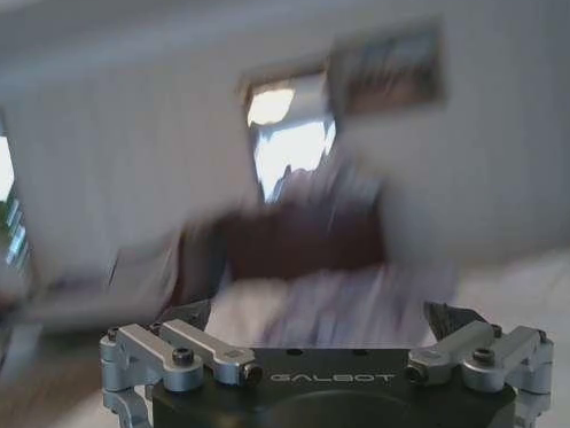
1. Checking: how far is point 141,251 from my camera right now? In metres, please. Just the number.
3.947
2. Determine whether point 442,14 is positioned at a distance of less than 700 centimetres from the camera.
yes
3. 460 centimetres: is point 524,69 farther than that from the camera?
no
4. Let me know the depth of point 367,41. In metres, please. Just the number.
3.356
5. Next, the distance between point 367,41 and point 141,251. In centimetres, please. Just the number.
255.6
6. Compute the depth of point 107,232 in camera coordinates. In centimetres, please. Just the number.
406.1
